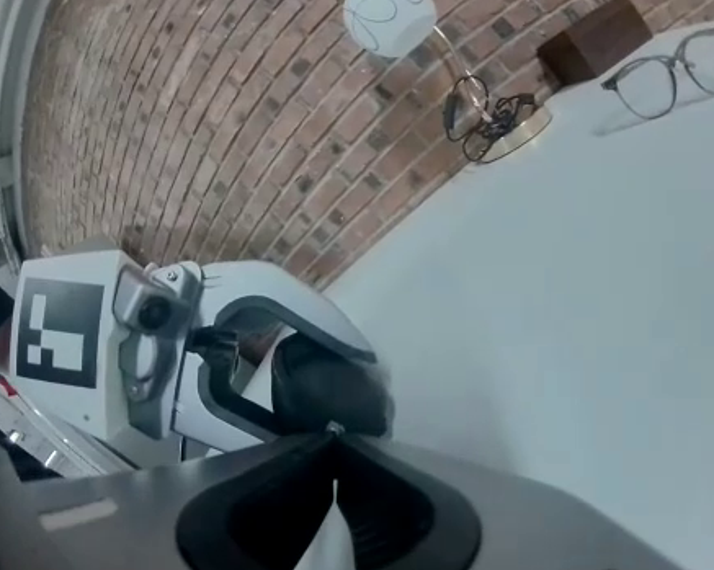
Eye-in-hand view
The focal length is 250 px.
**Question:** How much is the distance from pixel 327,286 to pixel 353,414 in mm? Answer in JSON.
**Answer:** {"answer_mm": 594}

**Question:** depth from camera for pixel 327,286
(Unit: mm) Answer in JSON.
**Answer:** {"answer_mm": 702}

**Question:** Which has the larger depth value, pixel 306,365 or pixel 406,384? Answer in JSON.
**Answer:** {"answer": "pixel 406,384"}

